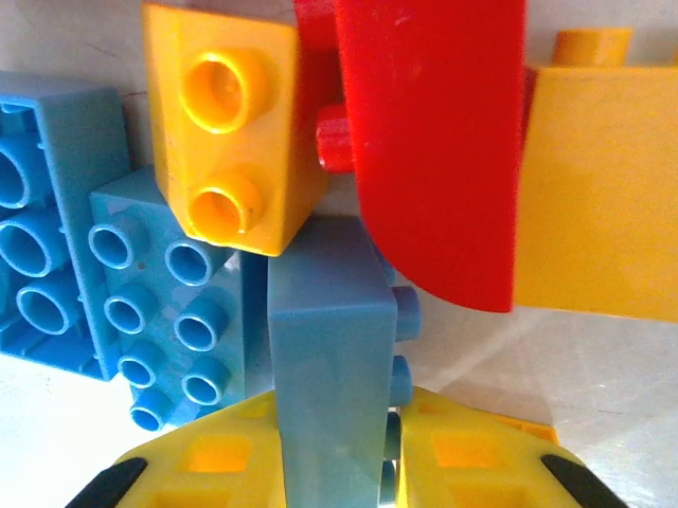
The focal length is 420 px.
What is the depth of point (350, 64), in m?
0.045
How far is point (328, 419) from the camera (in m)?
0.070
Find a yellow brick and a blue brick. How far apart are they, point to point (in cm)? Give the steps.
Yellow brick: at (599, 177), depth ~ 5.8 cm
Blue brick: at (61, 127), depth ~ 7.0 cm
Offset across the image ~ 8.4 cm
Depth offset = 7.0 - 5.8 = 1.2 cm
Straight-line distance = sqrt(offset across the image**2 + depth offset**2) = sqrt(8.4**2 + 1.2**2) = 8.5 cm
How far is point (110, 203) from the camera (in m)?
0.076
